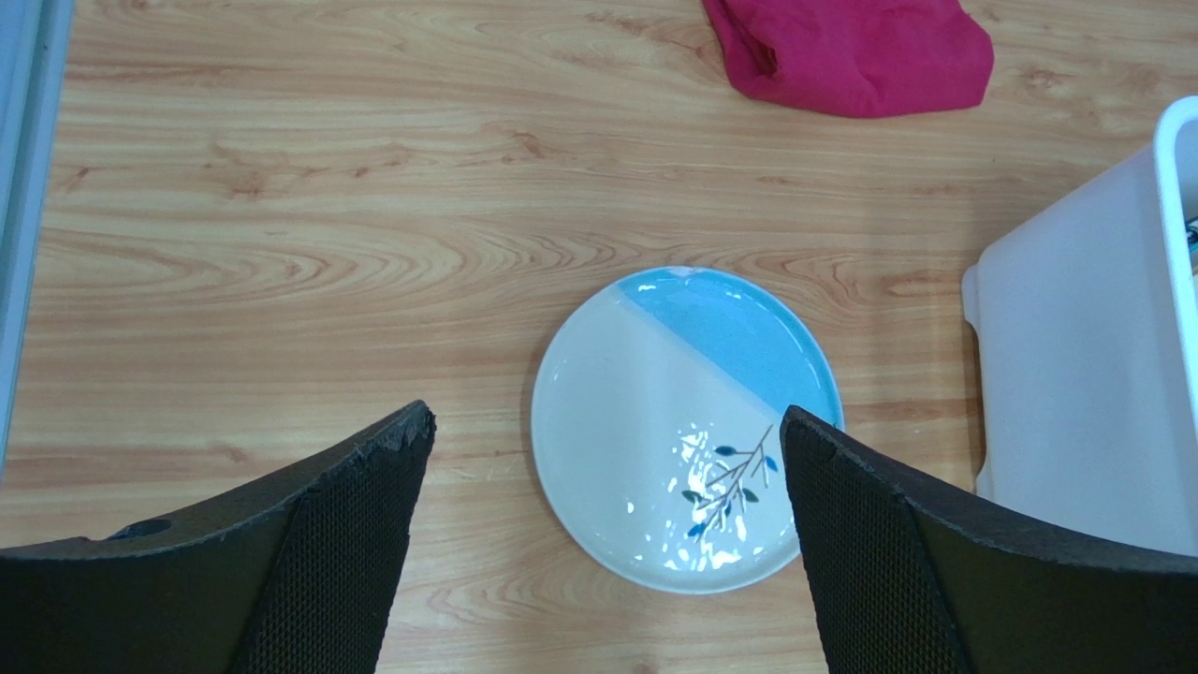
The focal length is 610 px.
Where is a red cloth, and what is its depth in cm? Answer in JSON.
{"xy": [838, 57], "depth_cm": 43.7}
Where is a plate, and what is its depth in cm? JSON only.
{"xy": [684, 357], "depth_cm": 40.4}
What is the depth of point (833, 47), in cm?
43.6
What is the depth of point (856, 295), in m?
0.448
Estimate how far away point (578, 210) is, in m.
0.421
